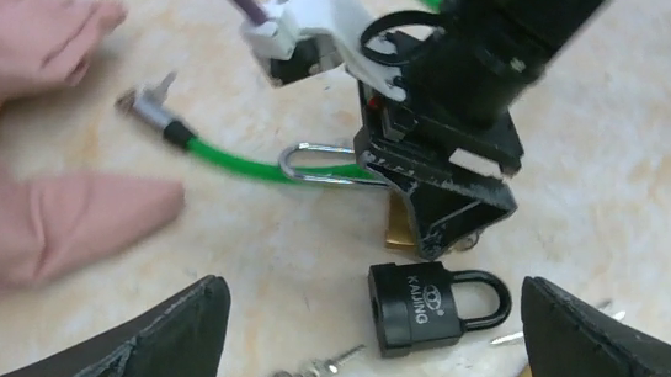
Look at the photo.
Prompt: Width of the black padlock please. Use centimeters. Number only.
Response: 5.0

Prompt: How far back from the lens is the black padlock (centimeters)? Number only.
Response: 31.1

